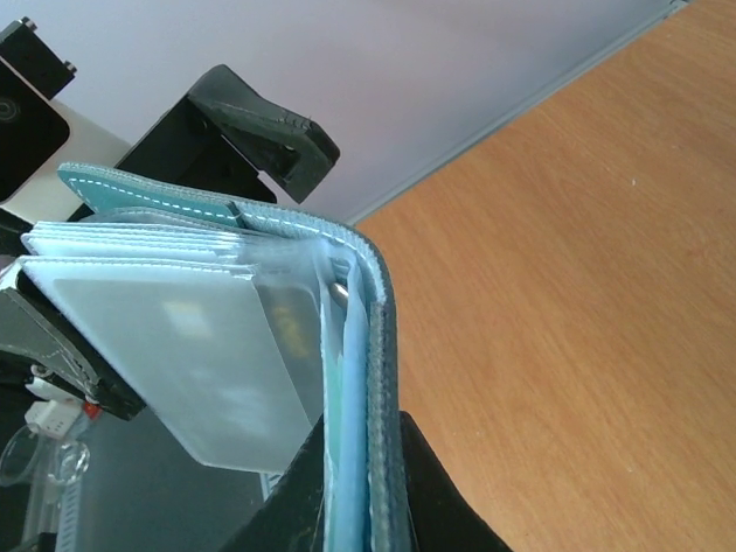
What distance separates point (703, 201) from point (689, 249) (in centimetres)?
6.0

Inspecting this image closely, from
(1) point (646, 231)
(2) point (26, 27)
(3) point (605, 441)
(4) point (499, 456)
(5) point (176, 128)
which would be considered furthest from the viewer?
(1) point (646, 231)

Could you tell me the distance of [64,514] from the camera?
697 millimetres

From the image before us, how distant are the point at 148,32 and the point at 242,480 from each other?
545mm

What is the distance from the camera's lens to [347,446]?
0.069 metres

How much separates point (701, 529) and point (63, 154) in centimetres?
48.6

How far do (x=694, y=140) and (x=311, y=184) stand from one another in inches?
20.83

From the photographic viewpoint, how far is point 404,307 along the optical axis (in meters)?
0.596

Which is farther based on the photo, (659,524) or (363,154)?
(363,154)

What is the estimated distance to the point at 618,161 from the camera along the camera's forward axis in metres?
0.552

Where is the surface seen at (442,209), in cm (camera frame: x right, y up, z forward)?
(10.4, 9.4, 64.8)

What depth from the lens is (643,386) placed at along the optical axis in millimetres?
424

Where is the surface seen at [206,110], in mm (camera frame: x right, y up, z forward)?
(-65, 67, 183)

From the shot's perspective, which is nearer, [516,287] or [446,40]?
[516,287]

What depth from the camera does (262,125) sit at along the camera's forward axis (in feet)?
0.532

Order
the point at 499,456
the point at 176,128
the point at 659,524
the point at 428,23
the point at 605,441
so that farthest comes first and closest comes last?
the point at 428,23 > the point at 499,456 > the point at 605,441 > the point at 659,524 > the point at 176,128

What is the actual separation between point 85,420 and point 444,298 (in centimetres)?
66.2

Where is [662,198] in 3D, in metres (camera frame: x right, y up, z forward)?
(0.323, 0.085, 0.502)

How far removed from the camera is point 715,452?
1.239 ft

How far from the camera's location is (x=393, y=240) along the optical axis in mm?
662

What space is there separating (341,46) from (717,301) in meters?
0.505

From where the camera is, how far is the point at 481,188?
63.2 cm

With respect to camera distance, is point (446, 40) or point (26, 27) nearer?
point (26, 27)
